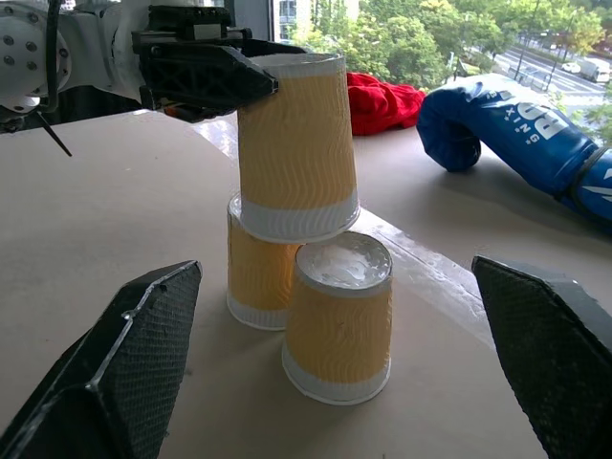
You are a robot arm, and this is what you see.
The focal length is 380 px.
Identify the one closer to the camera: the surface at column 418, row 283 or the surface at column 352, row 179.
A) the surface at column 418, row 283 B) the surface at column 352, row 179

B

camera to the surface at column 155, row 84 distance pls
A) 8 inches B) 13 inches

A

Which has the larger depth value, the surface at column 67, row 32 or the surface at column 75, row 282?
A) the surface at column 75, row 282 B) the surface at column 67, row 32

A

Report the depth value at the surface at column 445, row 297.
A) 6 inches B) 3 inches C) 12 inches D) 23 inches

C

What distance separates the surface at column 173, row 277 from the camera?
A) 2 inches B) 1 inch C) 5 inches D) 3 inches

D

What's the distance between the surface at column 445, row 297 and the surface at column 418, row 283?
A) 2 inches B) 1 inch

B

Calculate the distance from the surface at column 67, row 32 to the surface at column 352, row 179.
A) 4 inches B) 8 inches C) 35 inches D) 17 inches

B

